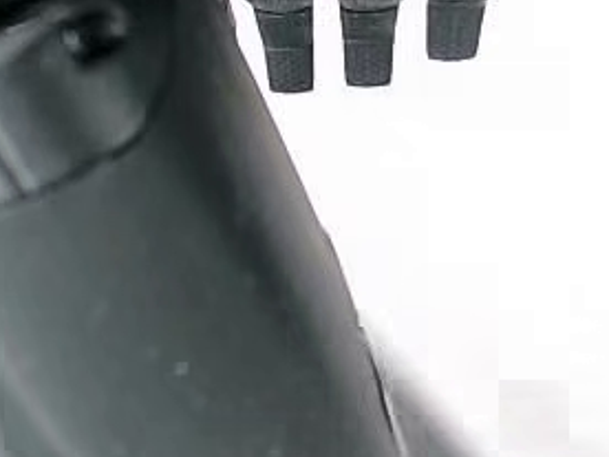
Relative to the camera, point <73, 237> sits at a depth of 2.4 inches.
The distance from the camera to point <376, 51> is 6.4 inches.
Measured from the camera, point <9, 96> is 2.1 inches away.
The camera sees point <43, 396> at a depth of 2.9 inches.
The camera depth at point <157, 374> is 2.9 inches.
